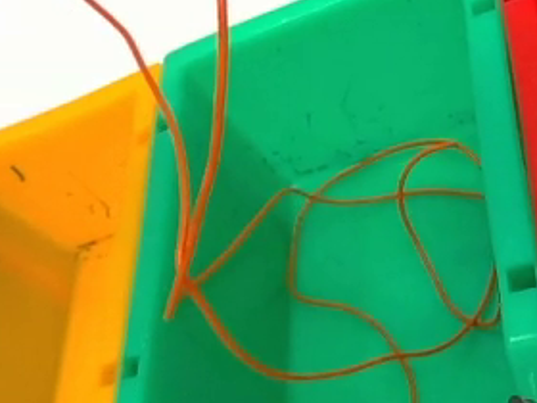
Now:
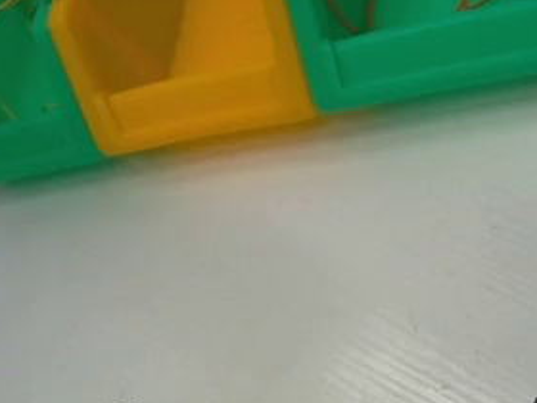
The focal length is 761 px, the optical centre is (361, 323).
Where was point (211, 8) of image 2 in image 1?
[93, 359]
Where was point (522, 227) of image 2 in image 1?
out of view
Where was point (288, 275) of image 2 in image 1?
out of view
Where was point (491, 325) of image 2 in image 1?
out of view
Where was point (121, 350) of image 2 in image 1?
out of view
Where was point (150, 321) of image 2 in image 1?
out of view
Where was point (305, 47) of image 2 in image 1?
out of view
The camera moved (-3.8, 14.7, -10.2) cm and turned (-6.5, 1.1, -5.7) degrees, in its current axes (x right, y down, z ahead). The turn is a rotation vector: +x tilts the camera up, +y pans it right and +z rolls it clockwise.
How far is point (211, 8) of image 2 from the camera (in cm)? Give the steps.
Match in image 1: (93, 359)
Lens distortion: small
Without the rotation = (93, 359) rotated by (6.5, -1.1, 5.7) degrees = (78, 245)
Disparity in y = 245 - 8 = 237 px
Pixels from centre = 245 - 323 = -78 px
Depth = (focal length * move down - pixels from centre * move ahead) / disparity = (761 * 14.7 - (-78) * (-10.2)) / 237 = (11186.7 - 795.6) / 237 = 10391.1 / 237 = 43.8 cm
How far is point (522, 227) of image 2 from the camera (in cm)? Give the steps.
Match in image 1: out of view, so can't triangulate
Estimated depth ~ 31.1 cm
